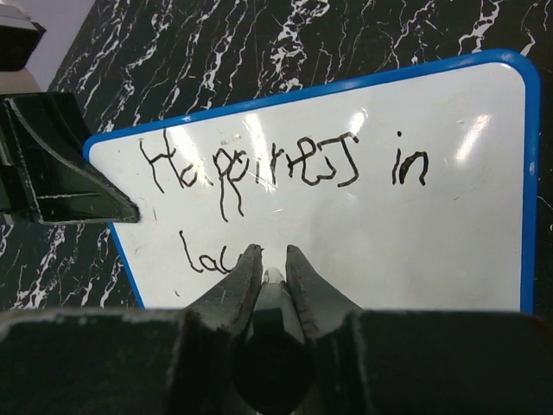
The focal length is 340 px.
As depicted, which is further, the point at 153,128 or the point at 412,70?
the point at 153,128

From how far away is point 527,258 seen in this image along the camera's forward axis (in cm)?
18.0

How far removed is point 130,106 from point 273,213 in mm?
405

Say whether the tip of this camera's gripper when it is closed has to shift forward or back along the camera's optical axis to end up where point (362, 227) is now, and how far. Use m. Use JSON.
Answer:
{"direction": "forward", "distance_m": 0.058}

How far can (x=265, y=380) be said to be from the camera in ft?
0.200

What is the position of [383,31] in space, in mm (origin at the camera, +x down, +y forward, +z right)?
(-200, 374, 115)

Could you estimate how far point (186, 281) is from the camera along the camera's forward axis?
0.278 meters

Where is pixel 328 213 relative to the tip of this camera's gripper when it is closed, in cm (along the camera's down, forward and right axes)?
(-1.8, 6.2, 3.2)

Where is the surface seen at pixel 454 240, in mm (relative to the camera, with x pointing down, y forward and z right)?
(17, 190, 99)

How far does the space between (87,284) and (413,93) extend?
43.5cm

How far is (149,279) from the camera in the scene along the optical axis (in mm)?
294

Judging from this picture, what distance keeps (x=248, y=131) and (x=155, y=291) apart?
0.564 feet

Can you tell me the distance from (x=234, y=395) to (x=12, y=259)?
60.0 centimetres

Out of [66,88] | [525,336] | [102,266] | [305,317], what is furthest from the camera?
[66,88]

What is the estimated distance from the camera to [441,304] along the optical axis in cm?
20.4

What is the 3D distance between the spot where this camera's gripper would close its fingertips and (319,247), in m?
0.078

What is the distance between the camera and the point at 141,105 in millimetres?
508

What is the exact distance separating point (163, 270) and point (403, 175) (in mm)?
204

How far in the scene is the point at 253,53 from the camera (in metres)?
0.447

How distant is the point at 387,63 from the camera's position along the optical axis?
1.177 feet

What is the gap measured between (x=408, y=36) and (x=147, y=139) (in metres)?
0.294

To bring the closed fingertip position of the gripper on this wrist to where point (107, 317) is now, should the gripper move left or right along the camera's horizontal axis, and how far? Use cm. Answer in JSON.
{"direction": "left", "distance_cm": 1.6}

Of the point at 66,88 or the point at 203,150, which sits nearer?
the point at 203,150

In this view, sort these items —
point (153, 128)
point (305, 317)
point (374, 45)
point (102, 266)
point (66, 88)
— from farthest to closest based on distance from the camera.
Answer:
point (66, 88) > point (102, 266) > point (374, 45) > point (153, 128) > point (305, 317)

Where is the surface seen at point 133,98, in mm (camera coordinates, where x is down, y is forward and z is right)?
(-175, 522, -227)

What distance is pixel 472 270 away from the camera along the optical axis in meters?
0.191
